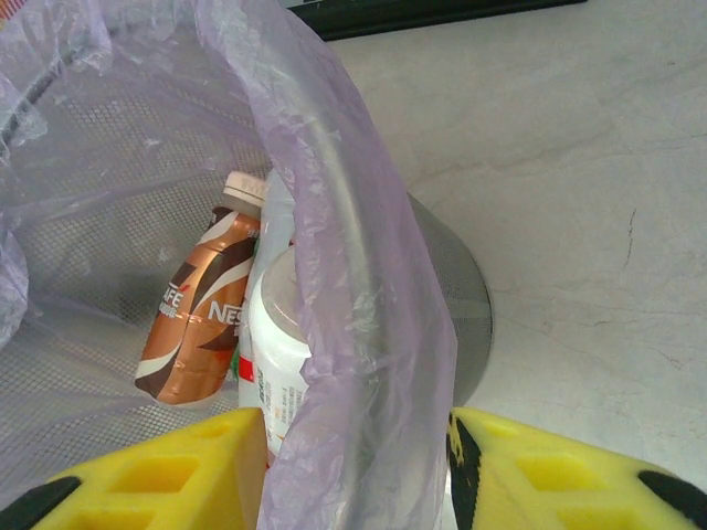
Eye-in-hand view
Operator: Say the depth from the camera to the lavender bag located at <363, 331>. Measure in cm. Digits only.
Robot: 10.8
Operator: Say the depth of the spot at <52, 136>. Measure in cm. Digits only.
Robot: 22.3
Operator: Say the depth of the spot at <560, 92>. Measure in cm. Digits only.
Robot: 35.1
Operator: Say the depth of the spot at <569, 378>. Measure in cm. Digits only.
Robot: 33.0
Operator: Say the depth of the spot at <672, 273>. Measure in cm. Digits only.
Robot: 30.5
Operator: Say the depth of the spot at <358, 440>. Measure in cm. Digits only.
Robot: 10.5
